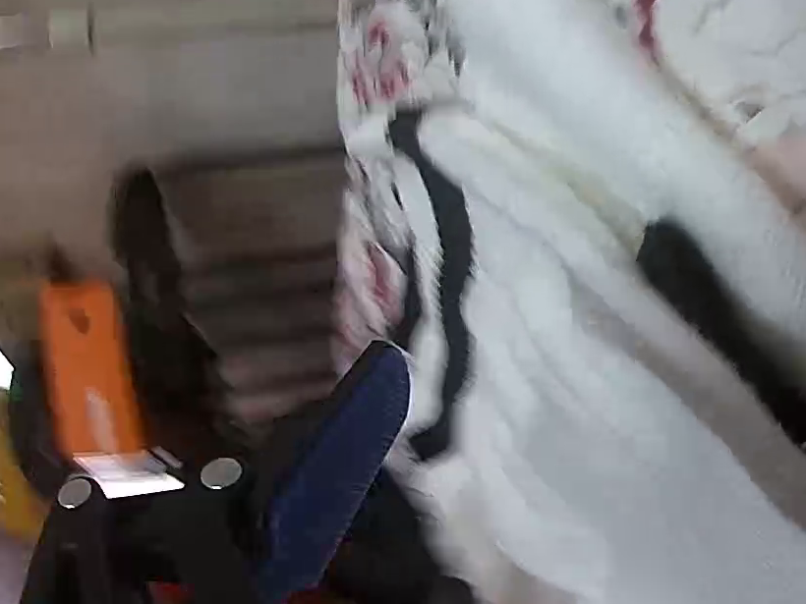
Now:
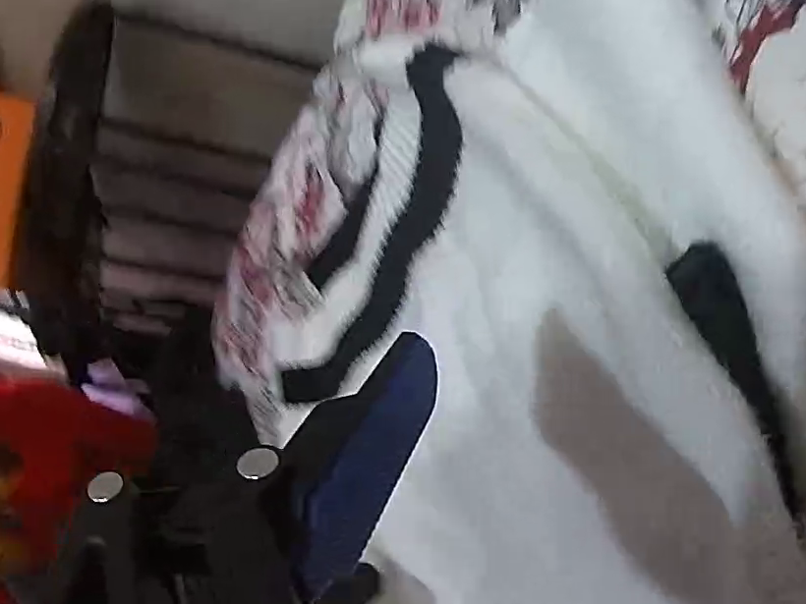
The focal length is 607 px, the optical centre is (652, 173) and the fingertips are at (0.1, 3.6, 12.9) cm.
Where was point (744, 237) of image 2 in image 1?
[699, 200]
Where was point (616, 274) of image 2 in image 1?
[600, 272]
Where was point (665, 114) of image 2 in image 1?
[596, 105]
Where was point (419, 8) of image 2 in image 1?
[391, 75]
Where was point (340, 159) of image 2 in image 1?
[384, 230]
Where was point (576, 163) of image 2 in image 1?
[537, 178]
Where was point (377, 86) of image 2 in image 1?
[381, 158]
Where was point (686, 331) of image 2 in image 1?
[668, 309]
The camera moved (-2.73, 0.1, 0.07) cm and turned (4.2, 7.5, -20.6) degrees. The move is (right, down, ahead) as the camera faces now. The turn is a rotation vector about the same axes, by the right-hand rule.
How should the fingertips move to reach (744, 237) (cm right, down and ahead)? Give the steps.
Match in image 1: (699, 200)
Lens distortion: small
With the camera's turn undone = (699, 200) rotated by (-4.2, -7.5, 20.6) degrees = (601, 245)
Shift in x = 601 - 744 = -143 px
Pixels from centre = 601 - 652 = -51 px
Depth = (focal length * move right - pixels from centre * move ahead) / shift = (607 * (-2.73) - (-51) * 0.07) / (-143) = (-1657.11 - (-3.57)) / (-143) = -1653.54 / (-143) = 11.6 cm
Right of the camera = (x - centre x) * depth / focal length = (744 - 652) * 11.6 / 607 = 1.8 cm
Down from the camera = (y - centre y) * depth / focal length = (237 - 173) * 11.6 / 607 = 1.2 cm
Offset = (right, down, depth) - fingertips = (1.8, 1.2, 11.6) - (0.1, 3.6, 12.9) = (1.7, -2.4, -1.3) cm
Between the fingers? no
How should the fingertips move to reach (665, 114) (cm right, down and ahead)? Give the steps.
Match in image 1: (596, 105)
Lens distortion: small
With the camera's turn undone = (596, 105) rotated by (-4.2, -7.5, 20.6) degrees = (537, 118)
Shift in x = 537 - 665 = -128 px
Pixels from centre = 537 - 652 = -115 px
Depth = (focal length * move right - pixels from centre * move ahead) / shift = (607 * (-2.73) - (-115) * 0.07) / (-128) = (-1657.11 - (-8.05)) / (-128) = -1649.06 / (-128) = 12.9 cm
Right of the camera = (x - centre x) * depth / focal length = (665 - 652) * 12.9 / 607 = 0.3 cm
Down from the camera = (y - centre y) * depth / focal length = (114 - 173) * 12.9 / 607 = -1.3 cm
Offset = (right, down, depth) - fingertips = (0.3, -1.3, 12.9) - (0.1, 3.6, 12.9) = (0.2, -4.9, 0.0) cm
Between the fingers? no
